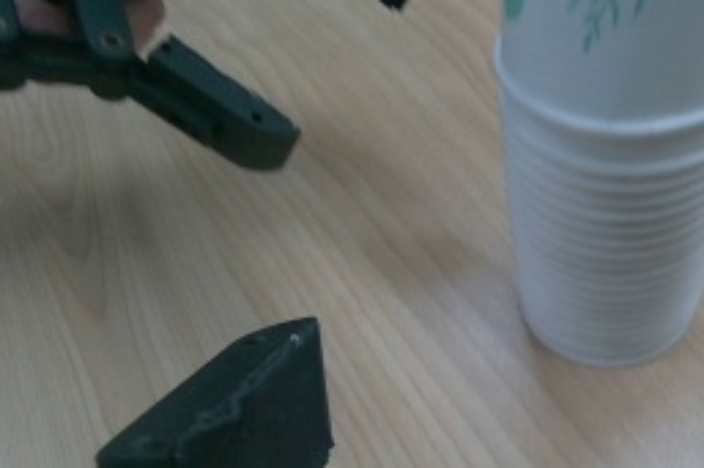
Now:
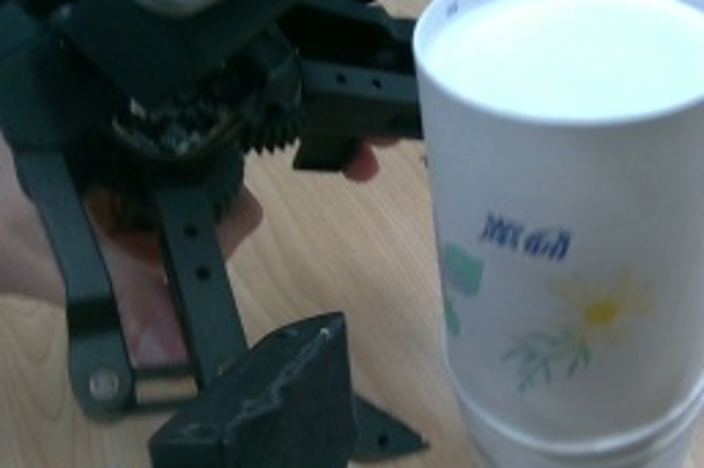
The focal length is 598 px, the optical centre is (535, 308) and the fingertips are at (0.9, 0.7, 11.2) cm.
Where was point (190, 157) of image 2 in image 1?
out of view
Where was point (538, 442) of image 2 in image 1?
[595, 122]
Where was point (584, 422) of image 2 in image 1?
[645, 93]
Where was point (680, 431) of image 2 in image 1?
out of view
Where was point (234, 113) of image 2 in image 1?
out of view
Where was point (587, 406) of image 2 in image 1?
[649, 71]
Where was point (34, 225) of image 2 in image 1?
out of view
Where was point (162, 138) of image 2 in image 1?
out of view
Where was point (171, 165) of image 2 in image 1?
out of view
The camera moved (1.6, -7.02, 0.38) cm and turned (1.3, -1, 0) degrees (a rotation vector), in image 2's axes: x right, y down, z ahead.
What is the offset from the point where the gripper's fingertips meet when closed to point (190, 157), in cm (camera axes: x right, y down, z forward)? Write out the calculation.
Match in image 1: out of view, so can't triangulate
Depth by eye ~ 13.2 cm
Right of the camera = (x - centre x) * depth / focal length = (190 - 535) * 13.2 / 598 = -7.6 cm
Down from the camera = (y - centre y) * depth / focal length = (157 - 308) * 13.2 / 598 = -3.3 cm
From the fingertips = (right, down, depth) - fingertips = (-7.6, -3.3, 13.2) - (0.9, 0.7, 11.2) = (-8.5, -4.0, 2.0) cm
Between the fingers? no
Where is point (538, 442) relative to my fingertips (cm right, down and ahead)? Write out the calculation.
Match in image 1: (595, 122)
Lens distortion: small
Corrected for the turn = (595, 122) rotated by (-1.3, 1, 0) degrees = (605, 136)
Shift in y = 136 - 442 = -306 px
Pixels from centre = 136 - 308 = -172 px
Depth = (focal length * move down - pixels from centre * move ahead) / shift = (598 * (-7.02) - (-172) * 0.38) / (-306) = (-4197.96 - (-65.36)) / (-306) = -4132.6 / (-306) = 13.5 cm
Right of the camera = (x - centre x) * depth / focal length = (538 - 535) * 13.5 / 598 = 0.1 cm
Down from the camera = (y - centre y) * depth / focal length = (442 - 308) * 13.5 / 598 = 3.0 cm
From the fingertips = (right, down, depth) - fingertips = (0.1, 3.0, 13.5) - (0.9, 0.7, 11.2) = (-0.8, 2.3, 2.3) cm
Between the fingers? no
